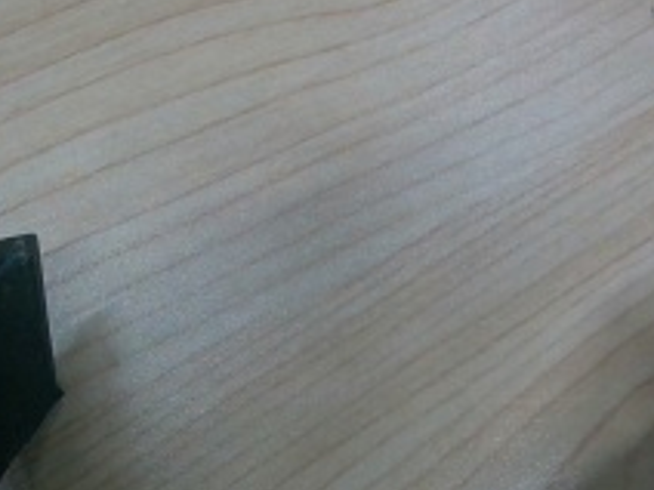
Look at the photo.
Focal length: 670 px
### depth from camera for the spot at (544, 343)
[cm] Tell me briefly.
The camera depth at the spot at (544, 343) is 9.9 centimeters.

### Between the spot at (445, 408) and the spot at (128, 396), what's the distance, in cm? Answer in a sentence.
Between the spot at (445, 408) and the spot at (128, 396), the distance is 4.5 centimeters.

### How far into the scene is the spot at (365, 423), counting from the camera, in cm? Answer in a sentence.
Relative to the camera, the spot at (365, 423) sits at a depth of 9.4 centimeters.

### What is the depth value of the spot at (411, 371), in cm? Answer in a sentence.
The range from the camera to the spot at (411, 371) is 9.7 centimeters.

